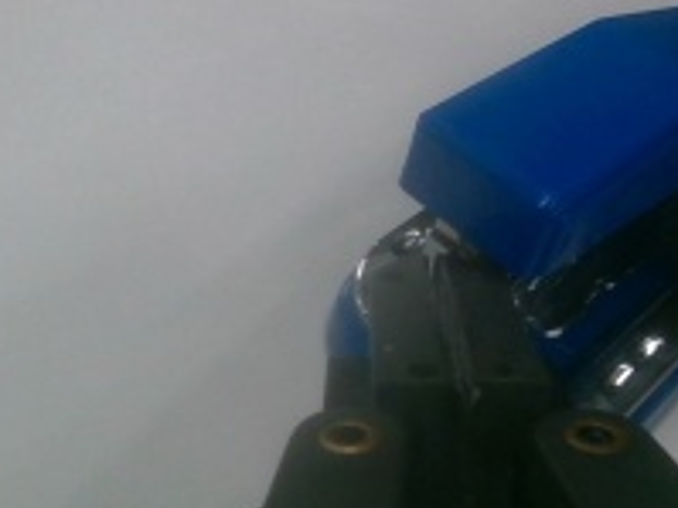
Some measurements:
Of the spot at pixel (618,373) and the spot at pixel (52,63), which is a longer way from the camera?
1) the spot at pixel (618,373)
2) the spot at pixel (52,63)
2
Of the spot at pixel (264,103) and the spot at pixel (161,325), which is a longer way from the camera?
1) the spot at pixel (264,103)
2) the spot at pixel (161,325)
1
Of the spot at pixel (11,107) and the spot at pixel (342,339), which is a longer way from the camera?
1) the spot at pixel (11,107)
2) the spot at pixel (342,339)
1
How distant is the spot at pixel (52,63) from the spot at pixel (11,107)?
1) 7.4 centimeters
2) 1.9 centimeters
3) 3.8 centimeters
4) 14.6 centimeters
2
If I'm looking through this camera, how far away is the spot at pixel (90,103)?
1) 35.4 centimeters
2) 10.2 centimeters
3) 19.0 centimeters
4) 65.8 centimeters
3
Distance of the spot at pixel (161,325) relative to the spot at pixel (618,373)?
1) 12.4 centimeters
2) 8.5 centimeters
2
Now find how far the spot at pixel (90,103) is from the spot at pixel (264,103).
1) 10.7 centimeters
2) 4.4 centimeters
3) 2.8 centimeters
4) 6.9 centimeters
2
